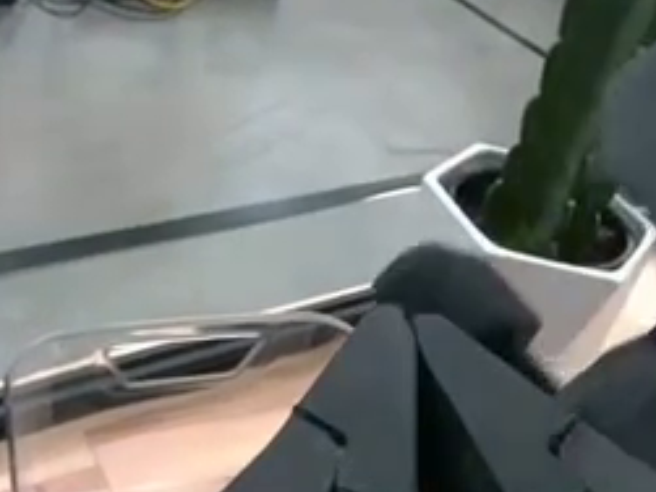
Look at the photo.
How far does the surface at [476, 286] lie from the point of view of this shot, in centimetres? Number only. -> 26.4
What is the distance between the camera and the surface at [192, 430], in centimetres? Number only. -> 48.8
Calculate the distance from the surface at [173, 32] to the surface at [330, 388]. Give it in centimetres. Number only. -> 306.1
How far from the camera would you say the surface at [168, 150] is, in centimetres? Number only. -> 237.6
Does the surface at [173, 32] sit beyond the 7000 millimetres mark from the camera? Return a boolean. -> False
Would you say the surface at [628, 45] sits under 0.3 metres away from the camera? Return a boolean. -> False
